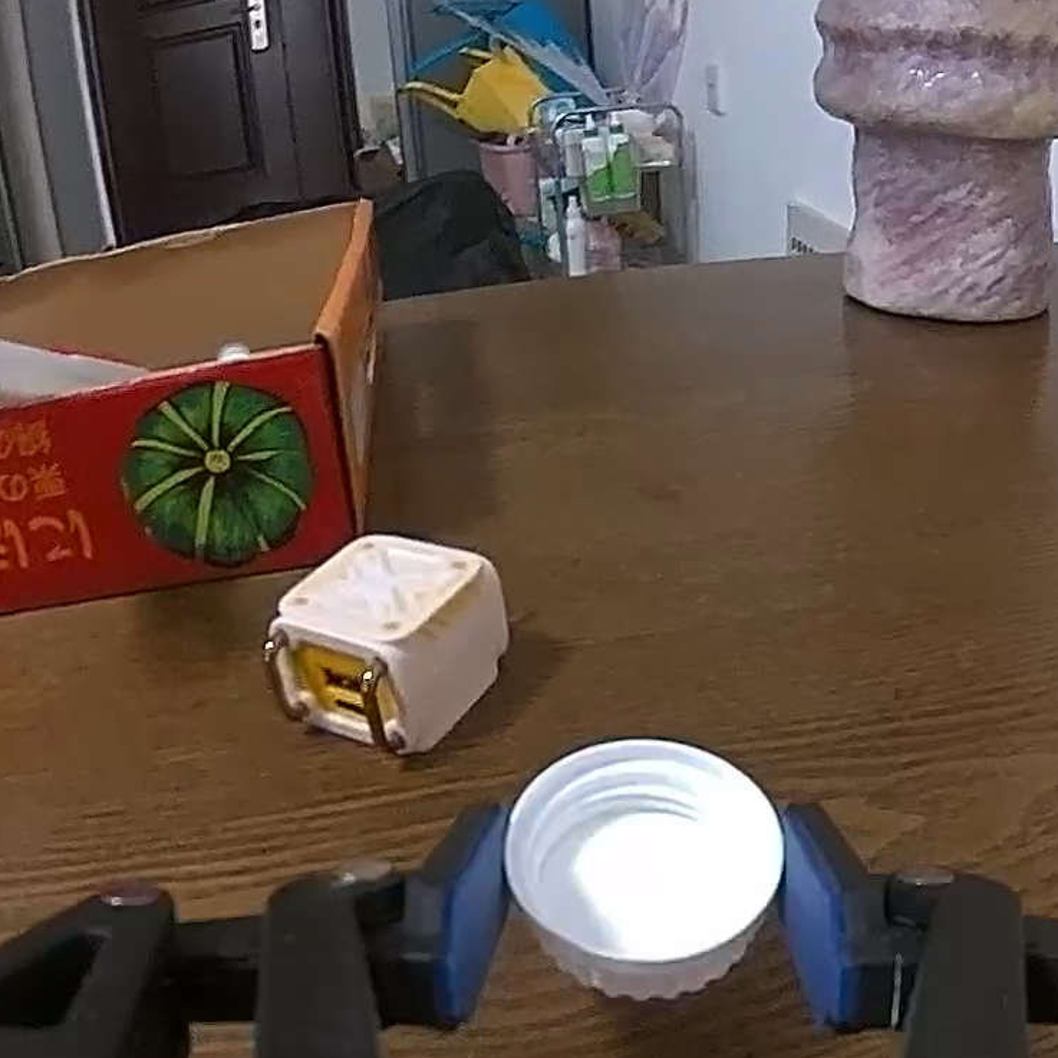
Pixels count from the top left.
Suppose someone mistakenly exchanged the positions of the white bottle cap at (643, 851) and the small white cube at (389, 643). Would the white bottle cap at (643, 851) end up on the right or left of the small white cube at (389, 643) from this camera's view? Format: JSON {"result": "left"}
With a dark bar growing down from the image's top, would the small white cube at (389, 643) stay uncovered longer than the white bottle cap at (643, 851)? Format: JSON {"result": "no"}
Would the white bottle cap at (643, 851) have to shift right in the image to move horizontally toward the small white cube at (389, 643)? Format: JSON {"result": "no"}
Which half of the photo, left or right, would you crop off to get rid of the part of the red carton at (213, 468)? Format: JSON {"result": "left"}
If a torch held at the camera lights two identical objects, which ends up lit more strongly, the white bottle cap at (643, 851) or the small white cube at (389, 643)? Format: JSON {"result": "the white bottle cap"}
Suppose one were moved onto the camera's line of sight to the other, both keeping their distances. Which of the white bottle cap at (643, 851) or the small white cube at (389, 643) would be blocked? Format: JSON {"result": "the small white cube"}
